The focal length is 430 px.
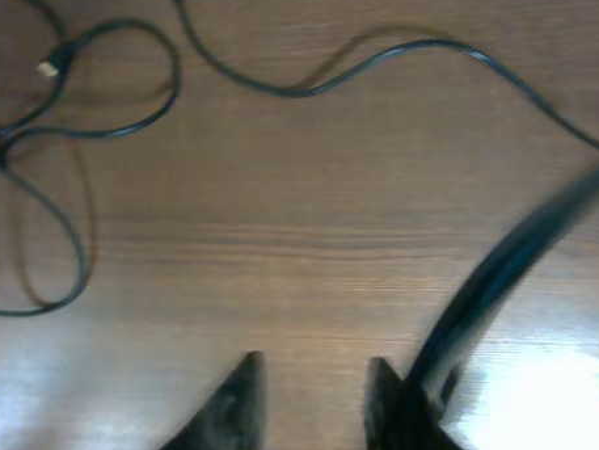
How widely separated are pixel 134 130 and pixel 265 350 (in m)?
0.238

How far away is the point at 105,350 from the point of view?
1.398ft

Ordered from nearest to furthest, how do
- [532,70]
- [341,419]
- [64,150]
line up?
1. [532,70]
2. [341,419]
3. [64,150]

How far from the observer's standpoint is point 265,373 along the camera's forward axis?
0.398 m

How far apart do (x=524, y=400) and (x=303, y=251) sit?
23.3cm

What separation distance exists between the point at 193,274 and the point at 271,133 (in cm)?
15.0

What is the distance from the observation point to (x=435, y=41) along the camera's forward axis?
0.347 metres

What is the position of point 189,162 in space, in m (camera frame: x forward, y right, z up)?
(0.395, -0.100, 0.058)

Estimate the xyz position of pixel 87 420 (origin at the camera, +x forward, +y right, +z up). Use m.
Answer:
(0.437, -0.214, -0.198)

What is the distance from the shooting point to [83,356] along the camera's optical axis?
431 millimetres

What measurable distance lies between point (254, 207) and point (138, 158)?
12.1 centimetres

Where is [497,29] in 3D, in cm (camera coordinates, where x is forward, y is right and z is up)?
(33.9, 16.2, 16.0)

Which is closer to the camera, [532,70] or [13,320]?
[532,70]

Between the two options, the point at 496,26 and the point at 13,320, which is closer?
the point at 496,26

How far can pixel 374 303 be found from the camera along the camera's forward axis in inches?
14.74

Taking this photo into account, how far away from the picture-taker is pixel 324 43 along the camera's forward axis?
365 millimetres

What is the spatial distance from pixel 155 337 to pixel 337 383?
0.180 m

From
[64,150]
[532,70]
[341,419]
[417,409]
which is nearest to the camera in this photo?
[417,409]

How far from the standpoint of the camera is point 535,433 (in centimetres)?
35.9

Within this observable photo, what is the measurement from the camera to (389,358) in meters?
0.375

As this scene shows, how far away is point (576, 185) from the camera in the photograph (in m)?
0.337

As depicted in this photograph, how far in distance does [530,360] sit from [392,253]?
149mm

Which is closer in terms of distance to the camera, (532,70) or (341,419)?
(532,70)
